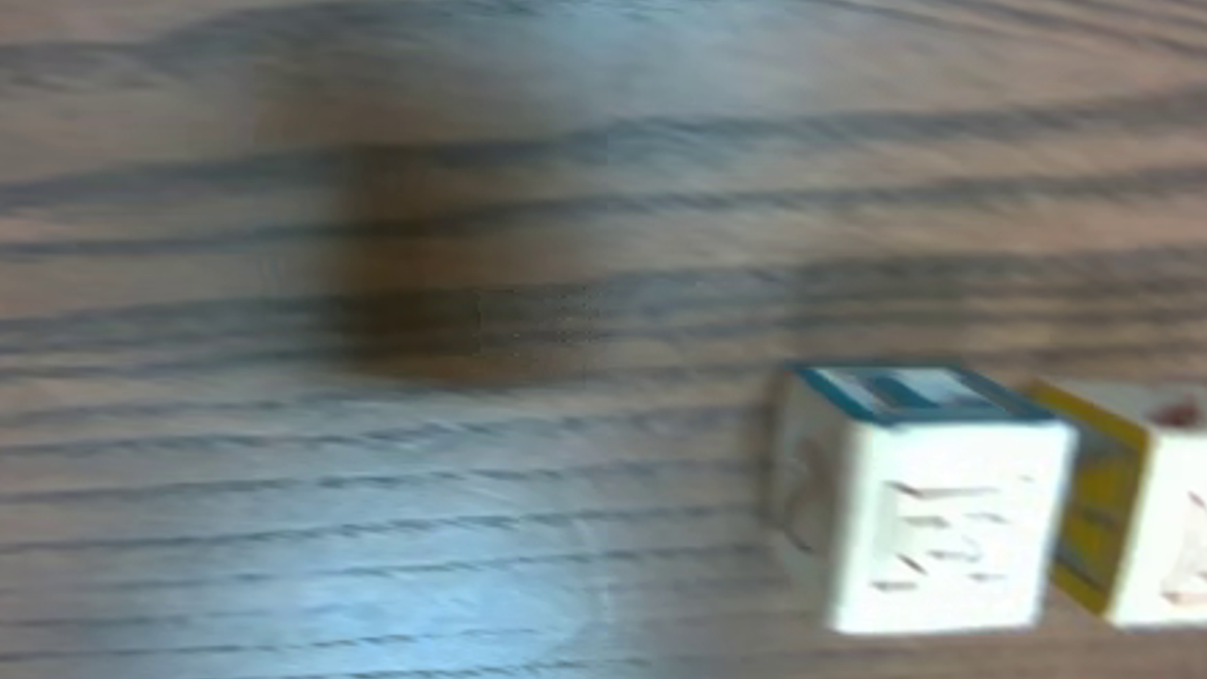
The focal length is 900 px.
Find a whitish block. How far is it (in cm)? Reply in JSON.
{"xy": [923, 462], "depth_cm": 11.5}
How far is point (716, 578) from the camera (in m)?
0.15
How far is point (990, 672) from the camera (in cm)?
16.5
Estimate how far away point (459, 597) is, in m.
0.14
